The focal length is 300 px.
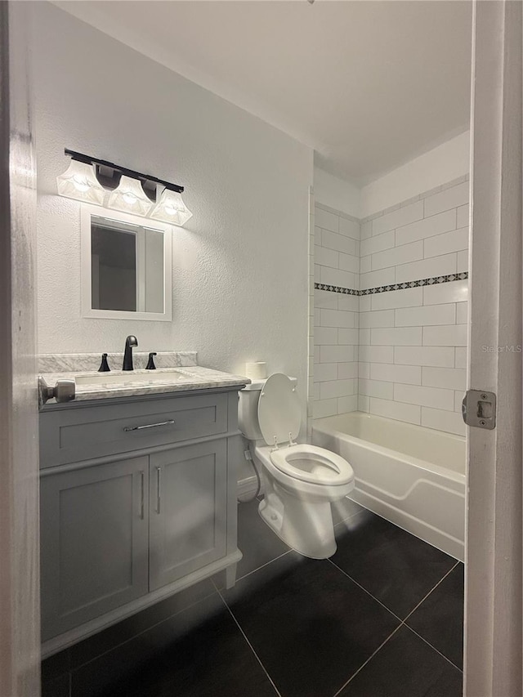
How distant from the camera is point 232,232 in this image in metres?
1.95

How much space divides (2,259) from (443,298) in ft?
8.39

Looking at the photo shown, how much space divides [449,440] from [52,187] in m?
2.80

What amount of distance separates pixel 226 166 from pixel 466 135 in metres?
1.70

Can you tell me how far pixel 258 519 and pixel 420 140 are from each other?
283cm

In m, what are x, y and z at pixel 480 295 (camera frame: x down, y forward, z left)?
(-0.08, 0.47, -0.34)

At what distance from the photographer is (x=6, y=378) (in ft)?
0.96

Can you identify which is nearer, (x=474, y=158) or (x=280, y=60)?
(x=474, y=158)

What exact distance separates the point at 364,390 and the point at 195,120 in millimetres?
2441

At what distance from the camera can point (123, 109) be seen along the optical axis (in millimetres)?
1564

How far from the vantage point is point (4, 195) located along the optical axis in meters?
0.29

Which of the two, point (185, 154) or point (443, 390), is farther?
point (443, 390)

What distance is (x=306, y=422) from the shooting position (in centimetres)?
233

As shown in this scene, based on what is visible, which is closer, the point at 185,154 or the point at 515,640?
the point at 515,640

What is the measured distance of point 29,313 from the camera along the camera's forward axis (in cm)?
43

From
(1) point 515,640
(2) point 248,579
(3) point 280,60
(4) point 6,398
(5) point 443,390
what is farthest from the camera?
(5) point 443,390

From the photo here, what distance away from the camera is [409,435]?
2.41m

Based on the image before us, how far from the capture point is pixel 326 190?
2.59 m

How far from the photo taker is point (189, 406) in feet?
3.90

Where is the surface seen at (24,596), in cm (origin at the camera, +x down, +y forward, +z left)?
(33, 40, 31)

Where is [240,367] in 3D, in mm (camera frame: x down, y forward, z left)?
(125, 2008, 138)

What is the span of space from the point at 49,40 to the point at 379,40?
156 cm

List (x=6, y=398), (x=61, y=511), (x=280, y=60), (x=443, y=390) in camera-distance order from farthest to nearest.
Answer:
(x=443, y=390) → (x=280, y=60) → (x=61, y=511) → (x=6, y=398)
